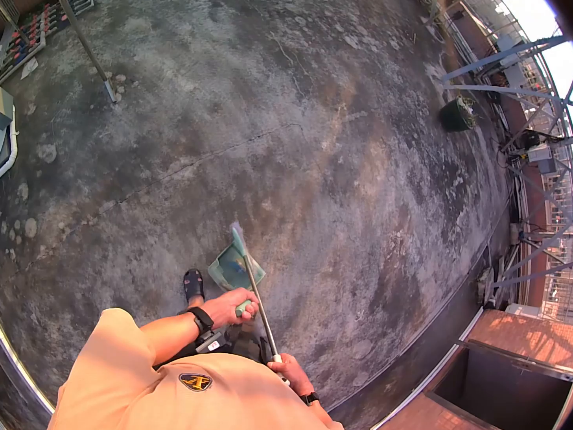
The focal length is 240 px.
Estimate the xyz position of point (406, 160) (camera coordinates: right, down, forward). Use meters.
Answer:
(0.913, -0.407, 1.628)

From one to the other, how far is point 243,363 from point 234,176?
3.393 ft

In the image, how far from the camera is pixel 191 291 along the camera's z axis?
1.101 meters

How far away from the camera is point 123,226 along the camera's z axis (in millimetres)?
1036

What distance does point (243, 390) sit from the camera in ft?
0.827

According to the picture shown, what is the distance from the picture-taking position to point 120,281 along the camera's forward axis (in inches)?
39.39

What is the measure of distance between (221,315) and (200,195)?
85.8 centimetres

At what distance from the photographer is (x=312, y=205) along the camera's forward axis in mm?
1387

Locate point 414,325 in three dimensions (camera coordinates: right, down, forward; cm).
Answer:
(106.5, 85.4, 160.3)

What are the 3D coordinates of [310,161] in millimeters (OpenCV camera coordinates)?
(144, -310, 1382)

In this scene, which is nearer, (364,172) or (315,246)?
(315,246)

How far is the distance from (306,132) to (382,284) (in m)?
1.108

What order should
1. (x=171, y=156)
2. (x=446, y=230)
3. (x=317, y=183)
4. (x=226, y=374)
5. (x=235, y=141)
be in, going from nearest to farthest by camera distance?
(x=226, y=374), (x=171, y=156), (x=235, y=141), (x=317, y=183), (x=446, y=230)

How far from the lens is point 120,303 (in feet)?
3.230

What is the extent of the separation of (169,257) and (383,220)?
1340mm

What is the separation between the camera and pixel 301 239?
1.363 metres

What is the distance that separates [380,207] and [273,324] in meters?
1.013

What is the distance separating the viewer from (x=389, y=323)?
152.1cm

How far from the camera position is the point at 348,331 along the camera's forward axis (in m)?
1.426

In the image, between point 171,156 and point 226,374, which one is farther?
point 171,156

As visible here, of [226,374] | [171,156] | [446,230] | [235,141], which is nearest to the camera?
[226,374]

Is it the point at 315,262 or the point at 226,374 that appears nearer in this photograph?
the point at 226,374

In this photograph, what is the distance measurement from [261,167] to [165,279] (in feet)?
2.595
